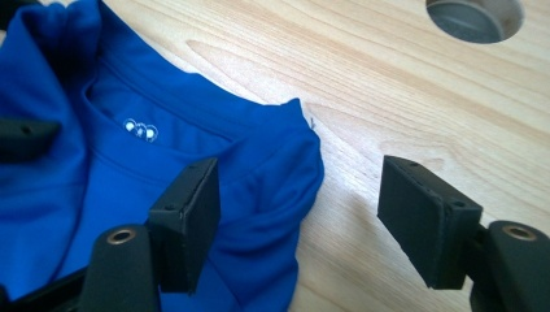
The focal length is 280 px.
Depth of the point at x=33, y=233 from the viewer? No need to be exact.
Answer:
roughly 4 in
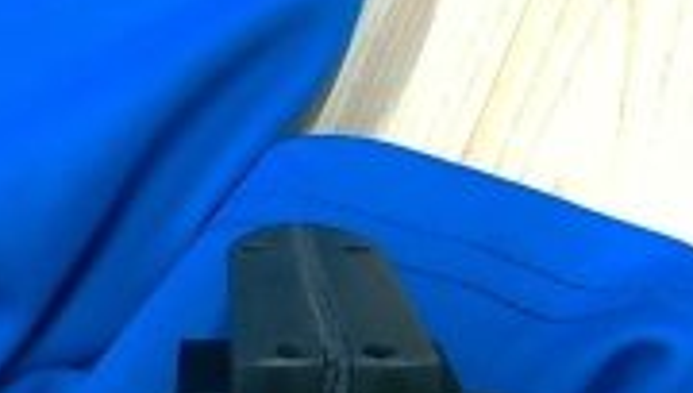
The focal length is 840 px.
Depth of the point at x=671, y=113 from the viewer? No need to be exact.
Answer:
roughly 6 in
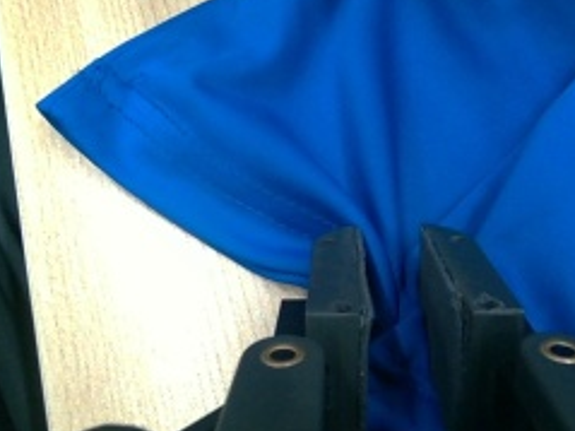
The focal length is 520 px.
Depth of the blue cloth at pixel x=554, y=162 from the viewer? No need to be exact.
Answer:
roughly 4 in
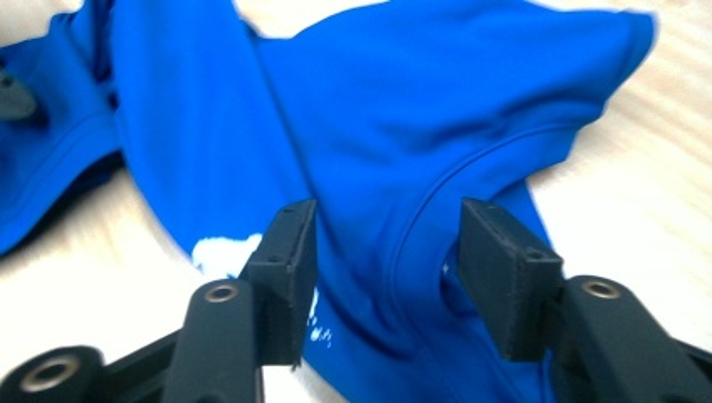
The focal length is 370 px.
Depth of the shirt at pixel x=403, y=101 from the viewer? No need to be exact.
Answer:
roughly 6 in
